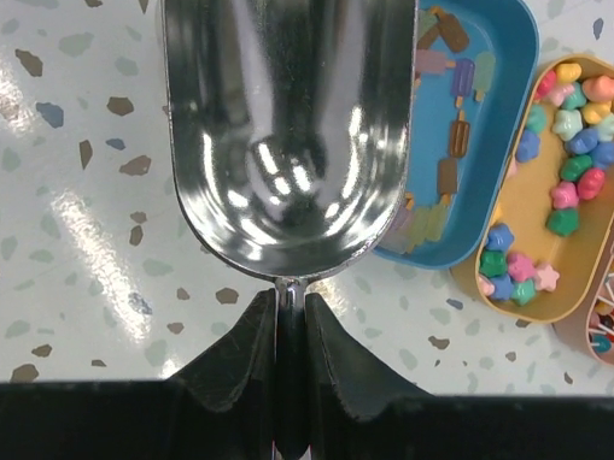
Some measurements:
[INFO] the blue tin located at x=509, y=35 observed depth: 339mm
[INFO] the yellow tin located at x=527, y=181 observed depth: 378mm
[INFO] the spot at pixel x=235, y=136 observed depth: 124mm
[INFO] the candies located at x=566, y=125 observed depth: 368mm
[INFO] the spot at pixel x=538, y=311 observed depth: 367mm
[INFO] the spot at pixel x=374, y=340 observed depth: 369mm
